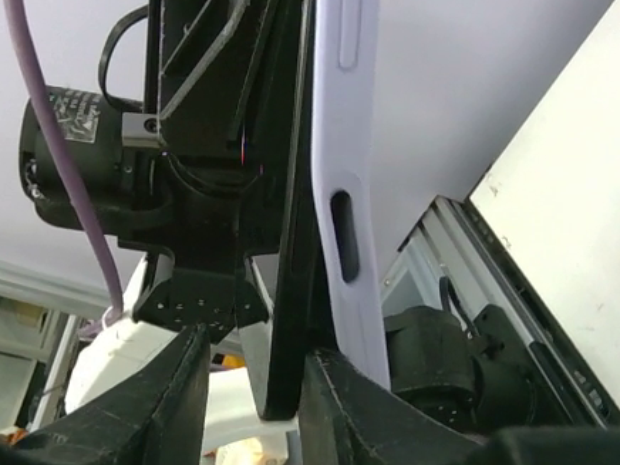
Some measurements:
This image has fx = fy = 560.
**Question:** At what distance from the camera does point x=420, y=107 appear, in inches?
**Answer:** 25.2 in, roughly.

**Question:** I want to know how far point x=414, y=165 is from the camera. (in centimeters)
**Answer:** Roughly 67.9 cm.

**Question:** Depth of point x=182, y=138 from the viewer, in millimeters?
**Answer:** It's about 169 mm away.

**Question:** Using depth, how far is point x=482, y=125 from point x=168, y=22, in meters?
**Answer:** My estimate is 0.537 m.

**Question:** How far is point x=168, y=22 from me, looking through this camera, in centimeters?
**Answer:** Estimated at 18.6 cm.

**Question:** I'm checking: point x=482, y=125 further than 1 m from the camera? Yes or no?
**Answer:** no

